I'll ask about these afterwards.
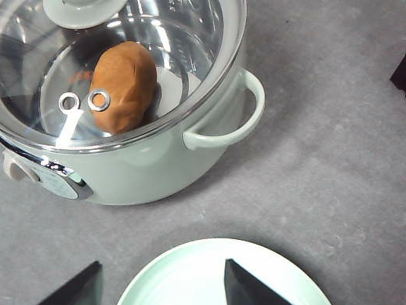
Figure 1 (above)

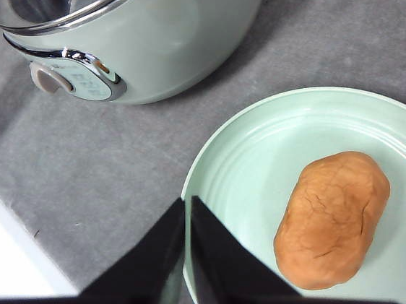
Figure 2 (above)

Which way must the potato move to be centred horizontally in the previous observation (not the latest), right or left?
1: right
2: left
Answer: 1: right
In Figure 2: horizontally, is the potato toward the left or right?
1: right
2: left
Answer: 1: right
